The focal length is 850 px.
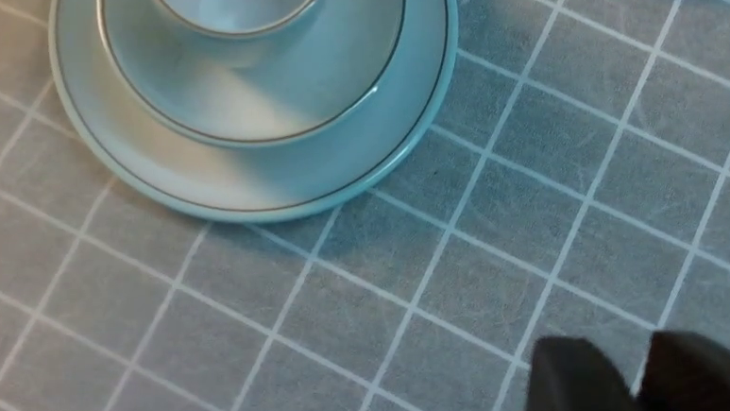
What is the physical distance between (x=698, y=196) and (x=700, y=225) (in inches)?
0.53

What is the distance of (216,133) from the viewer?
342 millimetres

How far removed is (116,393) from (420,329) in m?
0.134

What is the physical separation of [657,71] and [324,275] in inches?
7.16

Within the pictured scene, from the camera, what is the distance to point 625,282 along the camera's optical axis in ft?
1.271

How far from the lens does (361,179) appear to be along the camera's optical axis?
37.3cm

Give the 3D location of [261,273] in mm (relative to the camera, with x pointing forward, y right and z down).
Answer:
(380, -46, 30)

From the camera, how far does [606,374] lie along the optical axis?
3.96 inches

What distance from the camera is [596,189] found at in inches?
15.56

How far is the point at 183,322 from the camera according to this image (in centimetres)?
37.4

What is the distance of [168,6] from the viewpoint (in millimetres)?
316

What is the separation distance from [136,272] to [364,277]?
101 millimetres

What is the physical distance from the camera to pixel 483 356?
14.86 inches

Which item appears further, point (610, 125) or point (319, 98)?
point (610, 125)

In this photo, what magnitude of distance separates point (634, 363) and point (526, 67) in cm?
31.9

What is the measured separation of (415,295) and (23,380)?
0.174m

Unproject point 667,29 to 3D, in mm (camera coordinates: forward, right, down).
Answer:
(412, 141, -83)

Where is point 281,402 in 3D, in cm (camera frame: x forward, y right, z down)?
(36.9, -3.6, 8.4)

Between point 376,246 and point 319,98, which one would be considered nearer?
point 319,98

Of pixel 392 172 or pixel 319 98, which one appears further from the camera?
pixel 392 172

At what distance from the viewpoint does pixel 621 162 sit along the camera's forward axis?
398 mm
